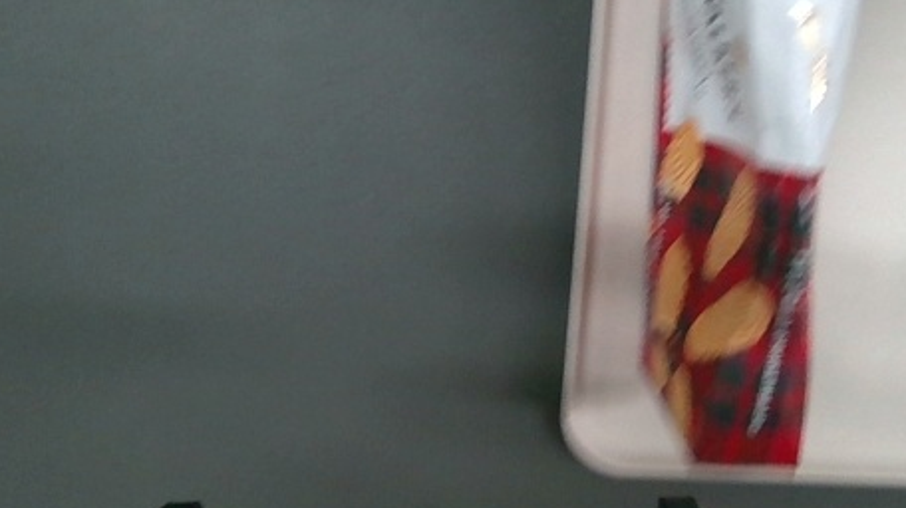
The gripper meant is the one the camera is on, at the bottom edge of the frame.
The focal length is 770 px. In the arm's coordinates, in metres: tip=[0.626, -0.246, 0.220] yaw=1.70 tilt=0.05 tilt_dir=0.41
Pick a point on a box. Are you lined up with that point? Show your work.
Box: at (748, 171)
Where the gripper would land: (448, 275)
Error right in the picture ~ 0.102 m
Error up in the picture ~ 0.060 m
Picture right, in the arm's axes = (cos(yaw), sin(yaw)) = (cos(1.70), sin(1.70)) = (-0.129, 0.992)
Picture up, in the arm's axes = (-sin(yaw), cos(yaw)) = (-0.992, -0.129)
Move = error right * picture right + error up * picture up = 0.102 * (-0.129, 0.992) + 0.060 * (-0.992, -0.129) = (-0.073, 0.093) m
Target = tip + move = (0.626, -0.246) + (-0.073, 0.093) = (0.553, -0.153) m
Distance to move = sqrt((-0.073)**2 + 0.093**2) = 0.118 m
Lined up (within 0.02 m)? 0.118 >= 0.02, so no
